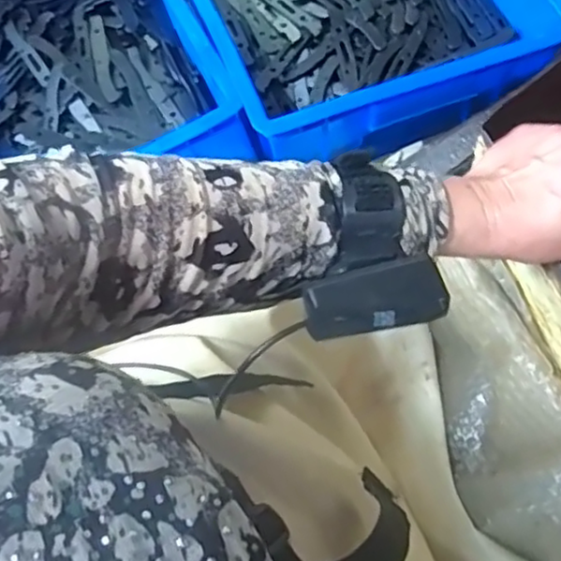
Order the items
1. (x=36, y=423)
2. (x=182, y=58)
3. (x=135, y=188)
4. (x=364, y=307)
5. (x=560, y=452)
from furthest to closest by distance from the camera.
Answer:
(x=182, y=58) → (x=560, y=452) → (x=364, y=307) → (x=135, y=188) → (x=36, y=423)

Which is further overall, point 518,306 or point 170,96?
point 170,96

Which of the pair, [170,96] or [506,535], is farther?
[170,96]

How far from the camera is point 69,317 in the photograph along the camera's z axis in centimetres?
28.5

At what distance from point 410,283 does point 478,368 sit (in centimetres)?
27.9

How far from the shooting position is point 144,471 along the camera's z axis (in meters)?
0.211

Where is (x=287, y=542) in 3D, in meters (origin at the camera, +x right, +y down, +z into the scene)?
(0.004, 0.118, 0.311)

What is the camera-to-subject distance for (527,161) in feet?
1.245

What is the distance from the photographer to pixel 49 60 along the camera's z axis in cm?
72.2

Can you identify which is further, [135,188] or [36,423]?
[135,188]

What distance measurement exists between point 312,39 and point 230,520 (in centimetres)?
54.3

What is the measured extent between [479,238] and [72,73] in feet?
1.664

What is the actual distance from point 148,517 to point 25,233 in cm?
11.8

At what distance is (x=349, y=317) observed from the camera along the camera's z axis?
0.333 meters

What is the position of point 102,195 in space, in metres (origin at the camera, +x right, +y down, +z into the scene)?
(-0.075, -0.037, 0.283)

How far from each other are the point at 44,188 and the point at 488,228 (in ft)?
0.771

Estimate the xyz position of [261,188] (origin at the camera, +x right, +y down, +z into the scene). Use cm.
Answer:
(-0.8, -4.6, 31.9)

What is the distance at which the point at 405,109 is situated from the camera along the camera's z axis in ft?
1.841

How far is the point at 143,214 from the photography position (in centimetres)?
29.1

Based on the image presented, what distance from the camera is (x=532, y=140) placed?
0.385 m

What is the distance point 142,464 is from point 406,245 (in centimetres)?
19.1

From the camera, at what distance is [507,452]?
0.529 metres

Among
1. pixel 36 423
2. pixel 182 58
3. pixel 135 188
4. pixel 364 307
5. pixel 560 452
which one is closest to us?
pixel 36 423
